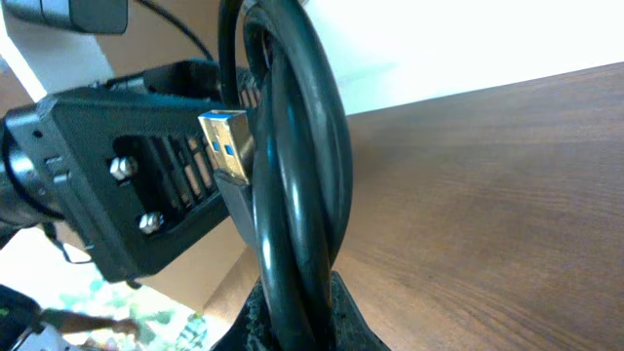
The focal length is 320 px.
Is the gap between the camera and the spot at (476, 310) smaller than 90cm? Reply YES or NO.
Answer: YES.
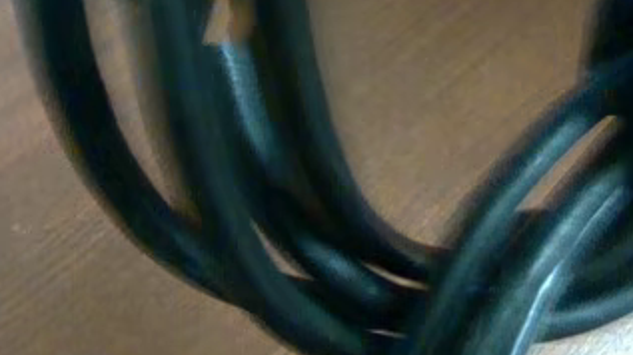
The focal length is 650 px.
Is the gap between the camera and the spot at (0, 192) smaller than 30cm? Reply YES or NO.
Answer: NO.
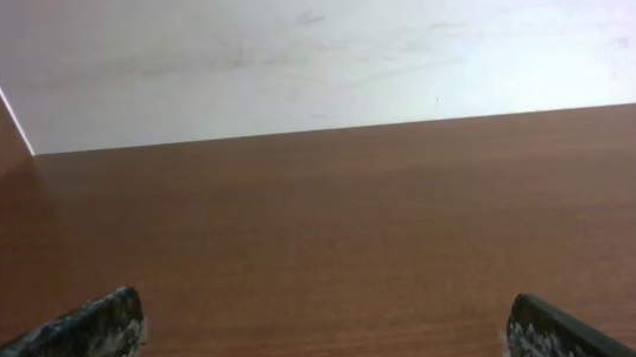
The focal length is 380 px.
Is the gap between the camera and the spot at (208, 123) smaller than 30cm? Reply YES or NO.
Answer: NO.
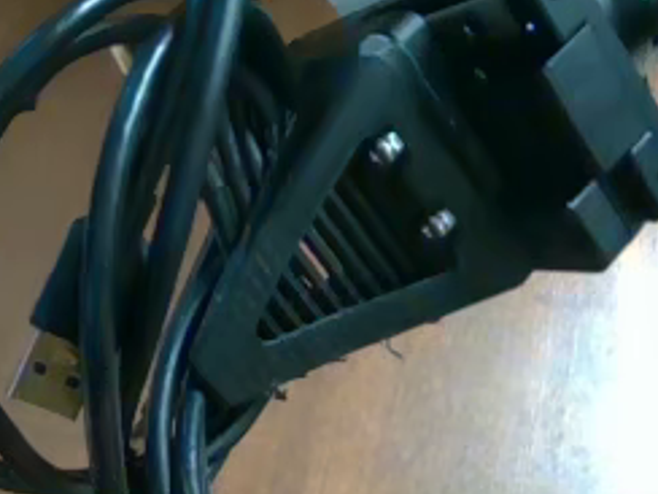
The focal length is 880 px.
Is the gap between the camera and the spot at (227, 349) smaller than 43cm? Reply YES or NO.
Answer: YES.
